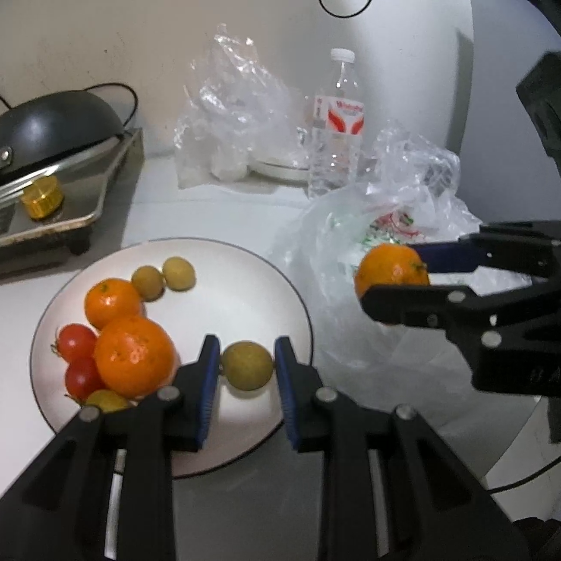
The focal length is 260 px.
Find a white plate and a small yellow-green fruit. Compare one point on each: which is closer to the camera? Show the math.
White plate: pixel (282, 281), depth ≈ 17.7 cm
Small yellow-green fruit: pixel (247, 366), depth ≈ 11.3 cm
Comparison: 11.3 < 17.7
Closer: small yellow-green fruit
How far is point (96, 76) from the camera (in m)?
0.383
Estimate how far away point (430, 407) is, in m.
0.130
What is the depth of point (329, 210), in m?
0.259
